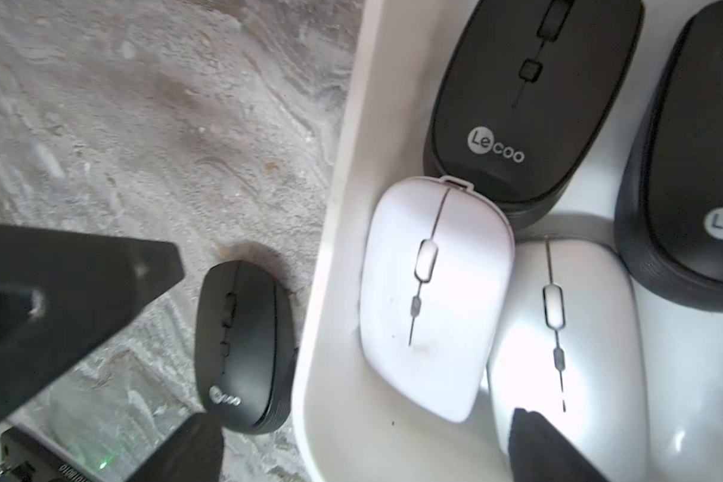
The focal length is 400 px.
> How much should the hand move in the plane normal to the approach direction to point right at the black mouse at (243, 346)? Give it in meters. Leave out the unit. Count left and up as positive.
(+0.069, -0.072)
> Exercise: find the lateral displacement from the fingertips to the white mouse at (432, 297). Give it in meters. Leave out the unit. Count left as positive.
-0.023
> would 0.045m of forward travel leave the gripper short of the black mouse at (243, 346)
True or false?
true
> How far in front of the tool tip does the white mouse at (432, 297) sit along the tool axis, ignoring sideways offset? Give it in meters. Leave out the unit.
0.059
